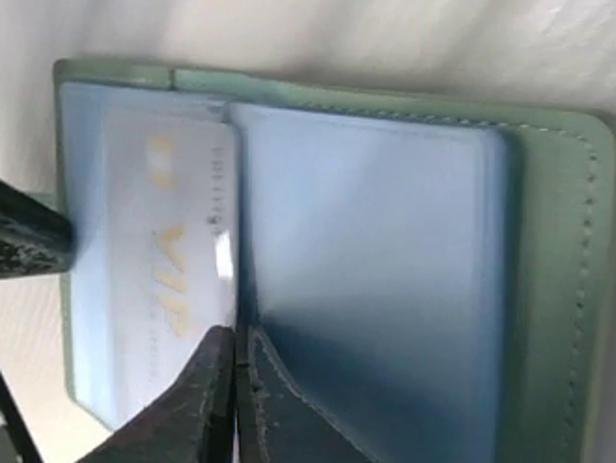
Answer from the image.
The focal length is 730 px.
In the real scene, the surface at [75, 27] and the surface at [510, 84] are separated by 5.2 in, point to point.
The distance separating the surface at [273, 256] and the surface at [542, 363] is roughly 2.2 in.
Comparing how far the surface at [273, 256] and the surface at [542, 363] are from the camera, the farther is the surface at [273, 256].
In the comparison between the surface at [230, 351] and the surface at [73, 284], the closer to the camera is the surface at [230, 351].
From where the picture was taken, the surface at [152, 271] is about 6.8 in away.
